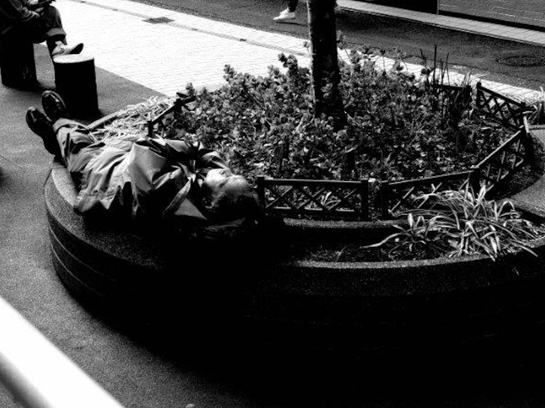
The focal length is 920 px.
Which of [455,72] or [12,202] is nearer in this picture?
[12,202]

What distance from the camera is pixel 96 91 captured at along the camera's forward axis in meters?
9.07

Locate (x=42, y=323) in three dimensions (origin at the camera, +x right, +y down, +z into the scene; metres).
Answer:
(-1.27, 0.66, 5.04)

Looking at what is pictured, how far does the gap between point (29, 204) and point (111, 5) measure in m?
9.28

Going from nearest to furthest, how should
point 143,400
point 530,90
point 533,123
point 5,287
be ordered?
point 143,400, point 5,287, point 533,123, point 530,90

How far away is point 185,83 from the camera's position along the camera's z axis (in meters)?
10.1

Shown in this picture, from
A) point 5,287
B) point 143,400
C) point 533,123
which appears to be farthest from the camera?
point 533,123

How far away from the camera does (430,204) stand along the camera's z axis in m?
5.11

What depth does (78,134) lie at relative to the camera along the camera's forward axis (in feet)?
19.7

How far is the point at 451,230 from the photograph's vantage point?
4791 mm

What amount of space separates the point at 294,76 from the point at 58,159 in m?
2.00

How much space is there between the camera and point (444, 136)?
600cm

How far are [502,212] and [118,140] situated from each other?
2379mm

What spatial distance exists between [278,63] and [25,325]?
10.2 metres

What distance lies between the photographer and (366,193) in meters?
4.80

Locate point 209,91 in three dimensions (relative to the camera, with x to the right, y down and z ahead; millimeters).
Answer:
(-510, -916, 7359)

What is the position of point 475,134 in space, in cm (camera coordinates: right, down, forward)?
(135, -47, 617)

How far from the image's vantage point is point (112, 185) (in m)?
4.92

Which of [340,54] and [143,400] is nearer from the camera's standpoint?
[143,400]

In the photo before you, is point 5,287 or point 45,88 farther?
point 45,88

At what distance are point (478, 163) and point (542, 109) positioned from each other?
4.52 ft

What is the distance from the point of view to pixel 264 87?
710 cm

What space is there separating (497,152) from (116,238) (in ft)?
7.22
